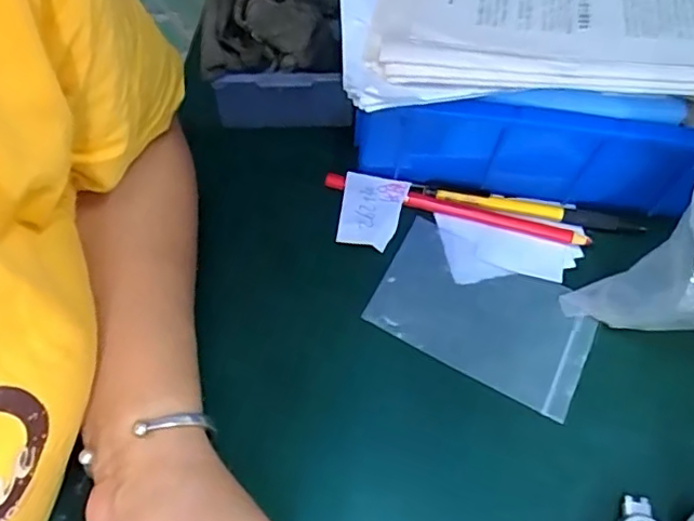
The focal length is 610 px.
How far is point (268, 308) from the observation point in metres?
0.35

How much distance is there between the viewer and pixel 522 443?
32.5 cm

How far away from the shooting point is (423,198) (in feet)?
1.28

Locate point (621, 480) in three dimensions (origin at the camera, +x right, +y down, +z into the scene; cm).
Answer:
(14.2, 11.4, 31.6)

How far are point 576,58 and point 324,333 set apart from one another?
195mm

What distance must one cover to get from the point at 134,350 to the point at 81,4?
0.14 meters

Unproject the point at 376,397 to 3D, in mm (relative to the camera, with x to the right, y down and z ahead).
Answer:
(16, 75, 334)

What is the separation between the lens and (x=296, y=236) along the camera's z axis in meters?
0.38

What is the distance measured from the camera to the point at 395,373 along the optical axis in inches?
13.39

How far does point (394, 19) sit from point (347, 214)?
116 millimetres

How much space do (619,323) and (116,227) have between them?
0.904ft

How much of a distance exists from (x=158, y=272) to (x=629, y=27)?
0.878 feet

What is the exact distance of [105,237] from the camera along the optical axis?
0.939 feet

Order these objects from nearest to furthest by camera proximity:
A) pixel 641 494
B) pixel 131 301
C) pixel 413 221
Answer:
pixel 131 301 → pixel 641 494 → pixel 413 221

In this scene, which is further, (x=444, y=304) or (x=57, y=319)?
(x=444, y=304)

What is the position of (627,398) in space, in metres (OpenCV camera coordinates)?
(0.156, 0.076, 0.338)

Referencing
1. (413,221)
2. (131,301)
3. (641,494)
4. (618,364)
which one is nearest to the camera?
(131,301)

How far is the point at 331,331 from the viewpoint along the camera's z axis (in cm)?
34.9

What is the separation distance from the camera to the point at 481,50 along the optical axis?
1.016ft

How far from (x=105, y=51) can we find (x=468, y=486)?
0.26m

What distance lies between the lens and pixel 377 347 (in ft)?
1.14

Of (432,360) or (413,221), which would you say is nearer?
(432,360)

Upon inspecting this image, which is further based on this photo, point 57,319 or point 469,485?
point 469,485
